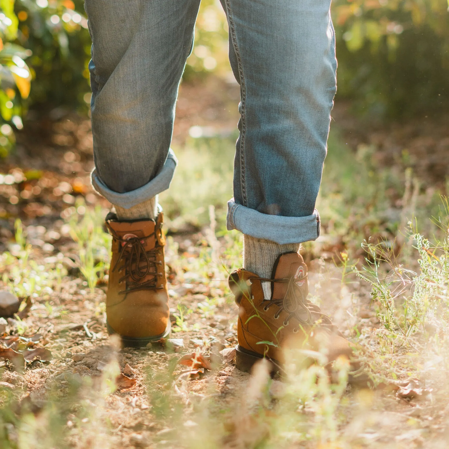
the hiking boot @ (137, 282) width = 11 centimeters
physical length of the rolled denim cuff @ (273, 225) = 15 centimeters
